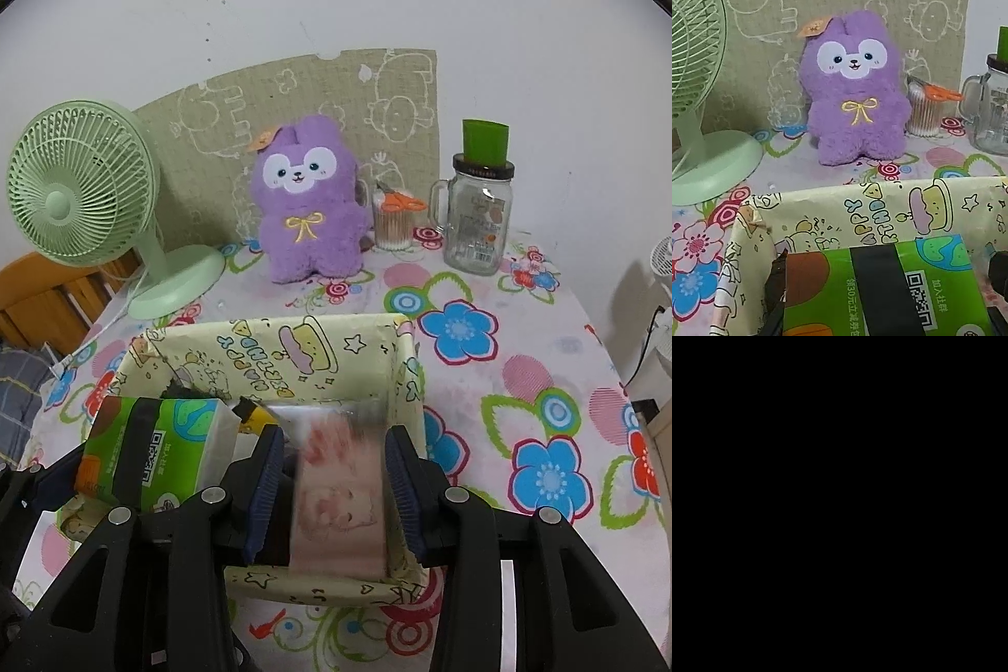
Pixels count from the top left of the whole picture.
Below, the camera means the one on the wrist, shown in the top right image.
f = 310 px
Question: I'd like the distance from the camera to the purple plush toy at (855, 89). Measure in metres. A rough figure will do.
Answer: It's about 0.37 m away.

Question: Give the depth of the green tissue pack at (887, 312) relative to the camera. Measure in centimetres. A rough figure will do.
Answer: Approximately 9 cm.

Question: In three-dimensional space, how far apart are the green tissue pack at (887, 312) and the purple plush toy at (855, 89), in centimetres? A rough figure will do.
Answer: About 32 cm apart.

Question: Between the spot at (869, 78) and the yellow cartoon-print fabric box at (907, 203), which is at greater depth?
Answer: The spot at (869, 78) is the more distant one.

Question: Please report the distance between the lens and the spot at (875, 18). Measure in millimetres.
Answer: 408 mm.

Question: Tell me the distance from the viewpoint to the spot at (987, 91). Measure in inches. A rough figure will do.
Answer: Depth: 15 in.

